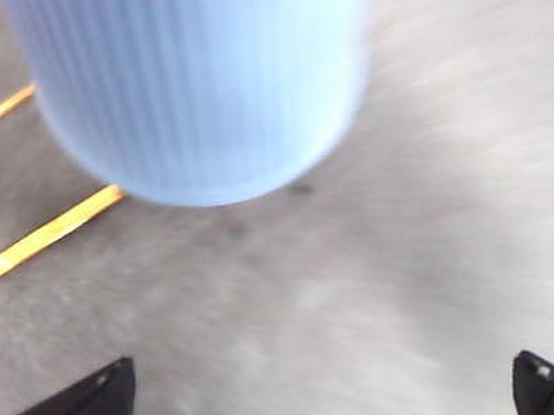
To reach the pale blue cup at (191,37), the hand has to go left.
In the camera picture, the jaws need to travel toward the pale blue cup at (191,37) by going up.
